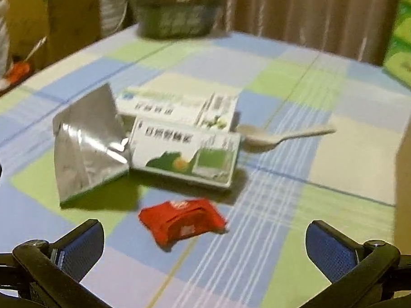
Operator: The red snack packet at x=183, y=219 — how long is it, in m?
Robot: 0.065 m end to end.
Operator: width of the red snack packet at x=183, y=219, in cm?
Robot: Best guess: 3.4 cm.
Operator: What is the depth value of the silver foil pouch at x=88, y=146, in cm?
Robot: That's 31.7 cm.
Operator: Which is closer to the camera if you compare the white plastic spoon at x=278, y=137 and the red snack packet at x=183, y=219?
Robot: Going with the red snack packet.
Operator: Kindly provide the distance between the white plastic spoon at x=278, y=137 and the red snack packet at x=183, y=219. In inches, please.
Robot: Best guess: 7.5 in.
